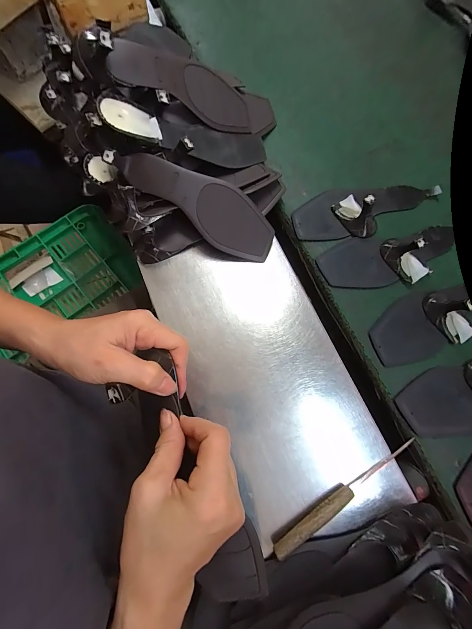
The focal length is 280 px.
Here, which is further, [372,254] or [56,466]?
[372,254]

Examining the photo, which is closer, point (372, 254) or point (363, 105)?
point (372, 254)

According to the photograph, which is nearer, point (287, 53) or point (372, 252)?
point (372, 252)

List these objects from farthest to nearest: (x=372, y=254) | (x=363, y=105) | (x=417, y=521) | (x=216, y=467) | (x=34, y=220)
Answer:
(x=34, y=220) → (x=363, y=105) → (x=372, y=254) → (x=417, y=521) → (x=216, y=467)

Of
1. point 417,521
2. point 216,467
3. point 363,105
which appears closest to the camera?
point 216,467

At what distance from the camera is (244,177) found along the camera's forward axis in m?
0.43

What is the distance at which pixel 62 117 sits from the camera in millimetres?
397

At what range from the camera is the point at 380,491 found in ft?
1.03

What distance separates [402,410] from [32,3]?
3.272 feet

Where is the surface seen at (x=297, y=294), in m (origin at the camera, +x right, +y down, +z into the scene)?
(0.084, -0.028, 0.383)

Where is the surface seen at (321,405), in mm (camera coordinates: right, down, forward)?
(104, 111, 340)

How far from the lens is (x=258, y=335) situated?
1.192 feet

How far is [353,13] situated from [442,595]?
36.46 inches

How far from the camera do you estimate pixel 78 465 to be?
230 millimetres

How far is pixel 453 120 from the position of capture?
0.52m

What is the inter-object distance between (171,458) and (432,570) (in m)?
0.24

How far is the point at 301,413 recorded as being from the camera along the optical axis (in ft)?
1.10

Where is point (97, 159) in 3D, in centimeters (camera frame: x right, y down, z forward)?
(-18.9, -21.1, 38.0)

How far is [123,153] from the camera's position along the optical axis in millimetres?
353

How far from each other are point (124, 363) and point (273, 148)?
450 millimetres

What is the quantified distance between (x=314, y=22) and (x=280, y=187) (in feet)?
1.38

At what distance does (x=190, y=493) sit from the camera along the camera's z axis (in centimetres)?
18.1

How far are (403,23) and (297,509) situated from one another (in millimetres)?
931
